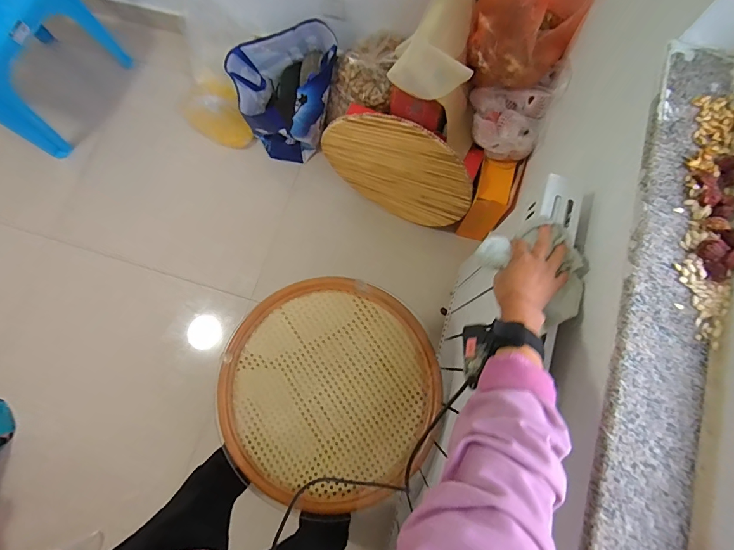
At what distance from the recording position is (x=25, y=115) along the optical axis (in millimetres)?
1334

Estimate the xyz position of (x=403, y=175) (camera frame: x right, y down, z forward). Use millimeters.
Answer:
(109, -296, 1165)

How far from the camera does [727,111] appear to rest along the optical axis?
0.493 meters

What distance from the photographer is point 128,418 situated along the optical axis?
1.570m

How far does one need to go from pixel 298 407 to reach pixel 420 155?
705mm

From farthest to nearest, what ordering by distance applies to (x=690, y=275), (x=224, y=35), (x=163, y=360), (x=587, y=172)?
(x=163, y=360) > (x=224, y=35) > (x=587, y=172) > (x=690, y=275)

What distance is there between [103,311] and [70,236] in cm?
32.6

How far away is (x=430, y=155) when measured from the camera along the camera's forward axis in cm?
103.6

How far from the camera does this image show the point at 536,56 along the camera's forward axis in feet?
3.308

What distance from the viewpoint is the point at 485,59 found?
3.419ft

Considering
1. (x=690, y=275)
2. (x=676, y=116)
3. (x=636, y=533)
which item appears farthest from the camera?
(x=676, y=116)

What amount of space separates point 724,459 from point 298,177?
1349 millimetres

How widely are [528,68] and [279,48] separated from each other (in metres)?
0.816

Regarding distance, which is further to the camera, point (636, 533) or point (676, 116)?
point (676, 116)

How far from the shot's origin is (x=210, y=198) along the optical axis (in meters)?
1.570

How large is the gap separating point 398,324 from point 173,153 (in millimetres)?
1263

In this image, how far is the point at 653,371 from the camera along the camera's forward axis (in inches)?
16.92

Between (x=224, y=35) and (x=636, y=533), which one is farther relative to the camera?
(x=224, y=35)

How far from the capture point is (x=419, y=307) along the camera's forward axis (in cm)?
144.2

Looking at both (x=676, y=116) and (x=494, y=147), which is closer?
(x=676, y=116)

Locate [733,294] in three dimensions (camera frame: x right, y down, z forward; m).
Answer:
(0.412, 0.022, 0.439)

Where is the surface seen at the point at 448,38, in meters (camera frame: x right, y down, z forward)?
(0.208, -0.603, 0.997)

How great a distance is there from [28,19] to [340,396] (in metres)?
1.492
